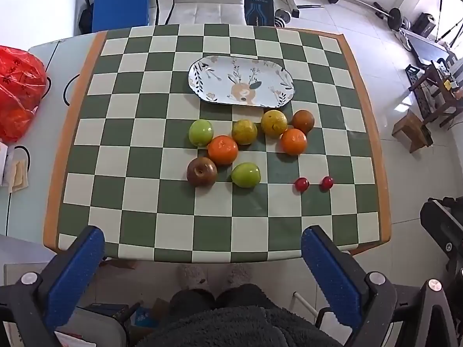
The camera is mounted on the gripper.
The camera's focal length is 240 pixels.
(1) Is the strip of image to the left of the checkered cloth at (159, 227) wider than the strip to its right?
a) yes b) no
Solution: b
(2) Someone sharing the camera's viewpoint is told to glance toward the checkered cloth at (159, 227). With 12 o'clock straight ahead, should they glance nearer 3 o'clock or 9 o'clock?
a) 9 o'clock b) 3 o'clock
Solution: a
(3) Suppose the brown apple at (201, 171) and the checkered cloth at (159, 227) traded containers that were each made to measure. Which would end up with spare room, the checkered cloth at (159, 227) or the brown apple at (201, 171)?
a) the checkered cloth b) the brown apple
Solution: b
